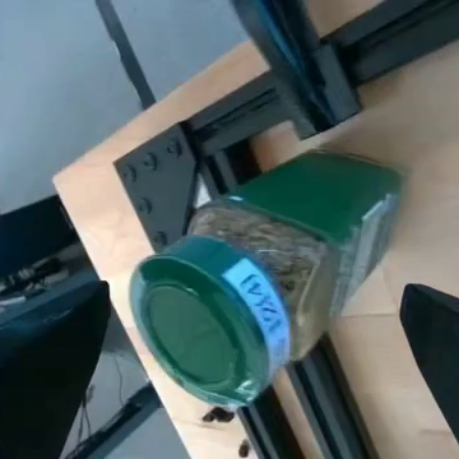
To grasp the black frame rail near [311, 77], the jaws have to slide right.
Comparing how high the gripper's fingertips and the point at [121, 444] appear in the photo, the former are higher.
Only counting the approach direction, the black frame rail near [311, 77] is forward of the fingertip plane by 5.5 centimeters.
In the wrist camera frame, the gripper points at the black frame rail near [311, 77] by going up.
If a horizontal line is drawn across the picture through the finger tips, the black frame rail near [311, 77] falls above it.
